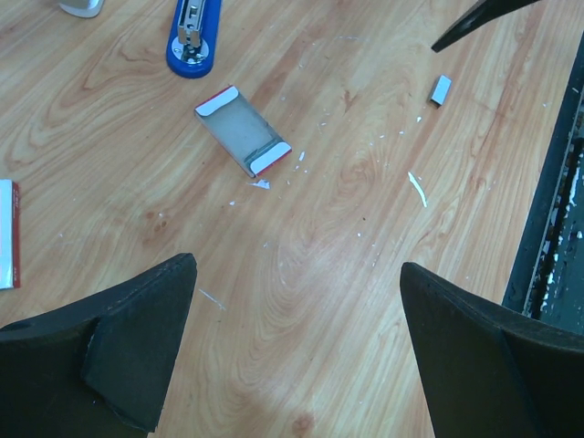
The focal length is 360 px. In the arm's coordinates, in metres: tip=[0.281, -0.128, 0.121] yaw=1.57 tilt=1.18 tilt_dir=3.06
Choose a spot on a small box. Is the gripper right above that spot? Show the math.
Small box: pixel (9, 189)
Where the gripper would land: (263, 293)
Error right in the picture ≈ -0.166 m
Error up in the picture ≈ 0.054 m
Picture right, in the arm's axes = (cos(yaw), sin(yaw)) = (cos(1.57), sin(1.57)) = (0.001, 1.000)
Picture up, in the arm's axes = (-sin(yaw), cos(yaw)) = (-1.000, 0.001)
Move = error right × picture right + error up × picture up = -0.166 × (0.001, 1.000) + 0.054 × (-1.000, 0.001) = (-0.054, -0.166) m
Target = tip + move = (0.281, -0.128) + (-0.054, -0.166) = (0.227, -0.294) m
Distance to move = √((-0.054)² + (-0.166)²) = 0.175 m
Lined up (within 0.02 m)? 0.175 ≥ 0.02, so no
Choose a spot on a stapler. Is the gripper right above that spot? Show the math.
Stapler: pixel (195, 22)
Where the gripper would land: (263, 293)
Error right in the picture ≈ -0.067 m
Error up in the picture ≈ 0.195 m
Picture right, in the arm's axes = (cos(yaw), sin(yaw)) = (cos(1.57), sin(1.57)) = (0.001, 1.000)
Picture up, in the arm's axes = (-sin(yaw), cos(yaw)) = (-1.000, 0.001)
Move = error right × picture right + error up × picture up = -0.067 × (0.001, 1.000) + 0.195 × (-1.000, 0.001) = (-0.195, -0.067) m
Target = tip + move = (0.281, -0.128) + (-0.195, -0.067) = (0.086, -0.195) m
Distance to move = √((-0.195)² + (-0.067)²) = 0.206 m
Lined up (within 0.02 m)? 0.206 ≥ 0.02, so no
